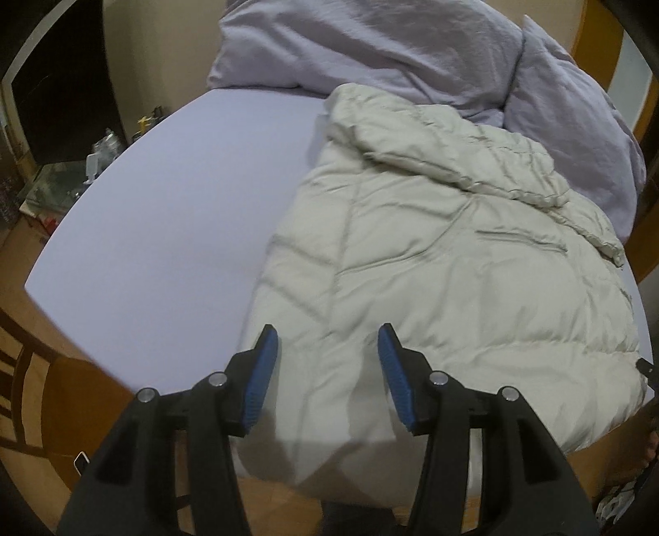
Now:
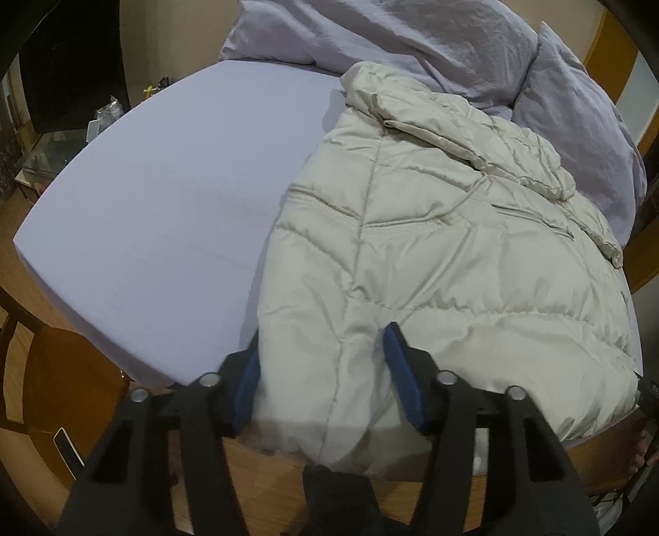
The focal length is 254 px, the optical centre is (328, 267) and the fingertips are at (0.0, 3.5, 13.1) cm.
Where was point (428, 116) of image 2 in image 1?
[408, 142]
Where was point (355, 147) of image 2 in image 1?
[334, 187]
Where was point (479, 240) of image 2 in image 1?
[459, 274]
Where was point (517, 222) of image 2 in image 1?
[503, 247]
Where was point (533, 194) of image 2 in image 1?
[523, 208]
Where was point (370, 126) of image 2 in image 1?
[350, 160]
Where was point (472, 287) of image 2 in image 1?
[451, 323]
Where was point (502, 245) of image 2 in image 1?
[484, 276]
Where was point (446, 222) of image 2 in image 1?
[425, 258]
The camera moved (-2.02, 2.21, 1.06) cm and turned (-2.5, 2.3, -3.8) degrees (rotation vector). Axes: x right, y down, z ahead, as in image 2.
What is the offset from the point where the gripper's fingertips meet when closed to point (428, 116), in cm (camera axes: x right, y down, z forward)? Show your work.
Same point in image 1: (408, 142)
Lens distortion: too large to triangulate
Estimated depth ≈ 19.7 cm
Right of the camera ≈ 9.5 cm
Down from the camera ≈ -14.3 cm
Offset = (right, down, depth) − fingertips = (9.5, -14.3, 19.7) − (0.0, 3.5, 13.1) = (9.5, -17.8, 6.6) cm
Between the fingers? no
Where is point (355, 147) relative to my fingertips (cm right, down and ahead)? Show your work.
Same point in image 1: (334, 187)
Lens distortion: too large to triangulate
Estimated depth ≈ 19.4 cm
Right of the camera ≈ 2.3 cm
Down from the camera ≈ -9.9 cm
Offset = (right, down, depth) − fingertips = (2.3, -9.9, 19.4) − (0.0, 3.5, 13.1) = (2.3, -13.4, 6.3) cm
Between the fingers? no
